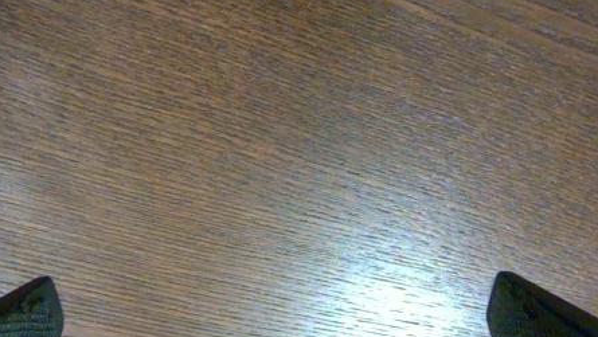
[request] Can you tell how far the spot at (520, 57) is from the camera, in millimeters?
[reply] Maybe 133 mm.
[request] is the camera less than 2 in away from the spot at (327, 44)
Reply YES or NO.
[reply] NO
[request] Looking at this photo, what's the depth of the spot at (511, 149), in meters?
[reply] The spot at (511, 149) sits about 0.145 m away.
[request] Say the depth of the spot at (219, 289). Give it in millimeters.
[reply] It's about 157 mm away.
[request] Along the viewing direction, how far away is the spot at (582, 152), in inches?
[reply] Somewhere near 5.8 in.
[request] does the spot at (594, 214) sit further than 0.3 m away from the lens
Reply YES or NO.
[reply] NO
